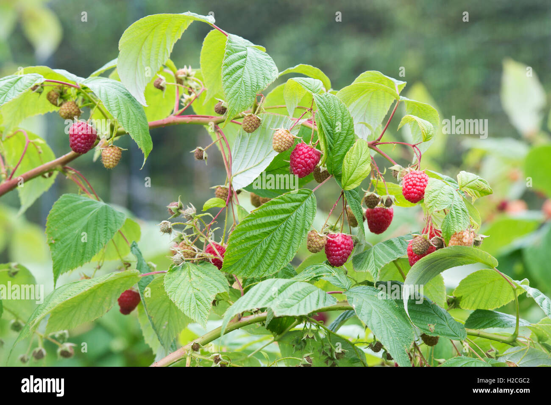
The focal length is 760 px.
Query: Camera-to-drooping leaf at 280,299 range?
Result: About 43.7 cm
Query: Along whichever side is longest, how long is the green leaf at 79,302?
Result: About 9.8 cm
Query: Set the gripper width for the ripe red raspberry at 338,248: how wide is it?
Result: About 1.7 cm
